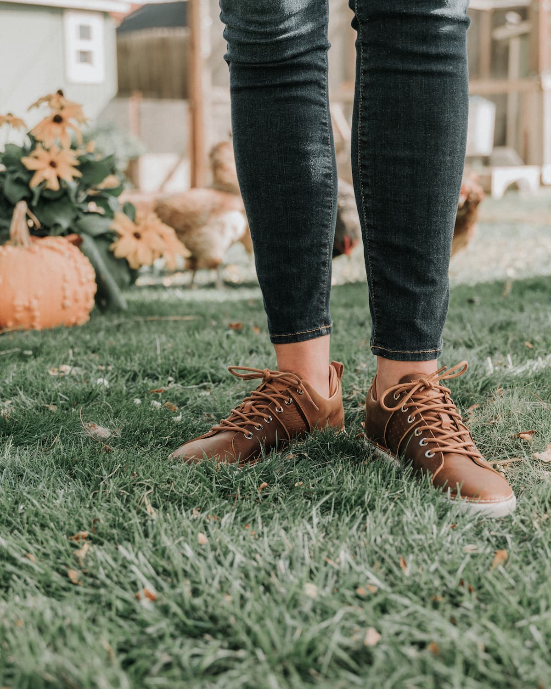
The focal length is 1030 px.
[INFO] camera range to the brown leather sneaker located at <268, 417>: 124.1 cm
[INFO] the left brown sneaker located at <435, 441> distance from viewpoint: 114.9 cm
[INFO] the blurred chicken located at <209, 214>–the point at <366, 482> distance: 189.1 cm
